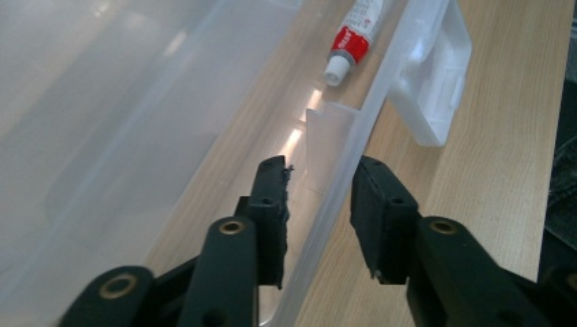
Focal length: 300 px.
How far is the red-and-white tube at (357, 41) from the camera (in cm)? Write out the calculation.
Real size ≈ 2.6 cm
Edge pixels: (337, 31), (369, 47)
Apparent size = √((369 - 337)² + (47 - 31)²) = 36 px
Depth = focal length · real size / apparent size = 300 · 2.6 / 36 = 21.7 cm
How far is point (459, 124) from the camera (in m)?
0.201
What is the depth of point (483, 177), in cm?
18.7
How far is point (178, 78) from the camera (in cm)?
23.1
